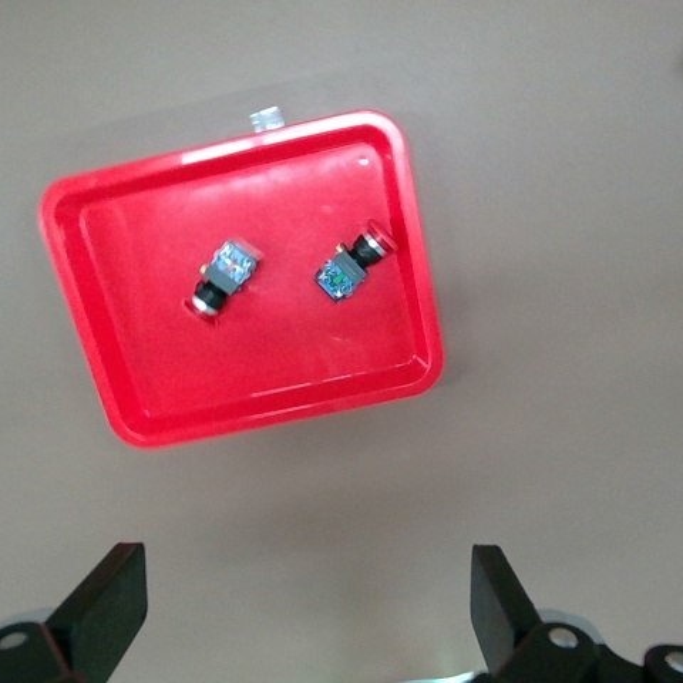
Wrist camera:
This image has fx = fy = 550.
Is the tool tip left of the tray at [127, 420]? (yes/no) No
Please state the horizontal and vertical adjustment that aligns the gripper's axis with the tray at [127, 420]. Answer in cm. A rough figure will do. In the end effector's frame, pointing the fingers straight at the tray at [127, 420] calls for a shift of 21 centimeters left and 4 centimeters down.
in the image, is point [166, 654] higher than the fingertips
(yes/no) No.
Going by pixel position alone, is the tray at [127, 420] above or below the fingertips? In the picture, the tray at [127, 420] is above the fingertips.
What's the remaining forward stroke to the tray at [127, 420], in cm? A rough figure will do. The forward offset of the tray at [127, 420] from the gripper's fingertips along the gripper's pointing direction is 38 centimeters.
